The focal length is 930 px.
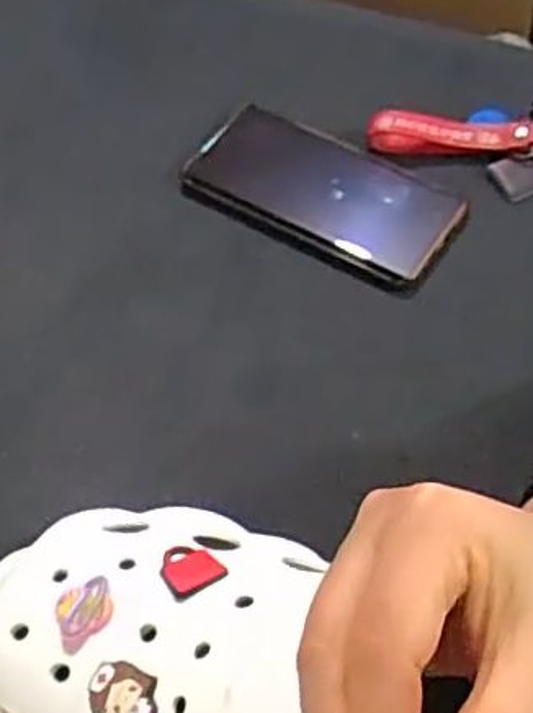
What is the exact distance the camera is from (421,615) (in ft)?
0.734

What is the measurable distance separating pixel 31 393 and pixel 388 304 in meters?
0.197

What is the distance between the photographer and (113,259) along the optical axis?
1.773 feet

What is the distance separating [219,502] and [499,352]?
16.3cm

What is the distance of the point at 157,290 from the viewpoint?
529 mm

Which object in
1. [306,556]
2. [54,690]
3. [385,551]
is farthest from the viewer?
[306,556]

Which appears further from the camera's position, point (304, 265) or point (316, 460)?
point (304, 265)

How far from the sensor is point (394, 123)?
1.833 feet

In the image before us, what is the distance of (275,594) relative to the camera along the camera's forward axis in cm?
35.0

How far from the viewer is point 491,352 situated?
47.9cm

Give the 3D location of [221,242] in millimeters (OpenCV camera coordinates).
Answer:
(-26, -65, 536)

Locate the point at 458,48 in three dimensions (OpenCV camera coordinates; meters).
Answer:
(0.129, -0.206, 0.621)

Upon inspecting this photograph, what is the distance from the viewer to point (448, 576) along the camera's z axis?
23.0 cm

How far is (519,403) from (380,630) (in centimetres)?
27.3

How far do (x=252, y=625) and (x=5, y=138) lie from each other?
0.429 m

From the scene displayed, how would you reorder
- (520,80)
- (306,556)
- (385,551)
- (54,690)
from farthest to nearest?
1. (520,80)
2. (306,556)
3. (54,690)
4. (385,551)

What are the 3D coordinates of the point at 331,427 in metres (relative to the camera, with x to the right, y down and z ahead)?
(0.033, 0.036, 0.467)

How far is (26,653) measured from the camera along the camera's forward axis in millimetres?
348

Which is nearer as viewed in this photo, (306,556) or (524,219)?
(306,556)

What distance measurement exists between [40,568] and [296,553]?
10.3cm

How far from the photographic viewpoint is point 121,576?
1.189ft

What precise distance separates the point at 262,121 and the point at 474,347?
0.202m

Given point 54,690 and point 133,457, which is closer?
point 54,690
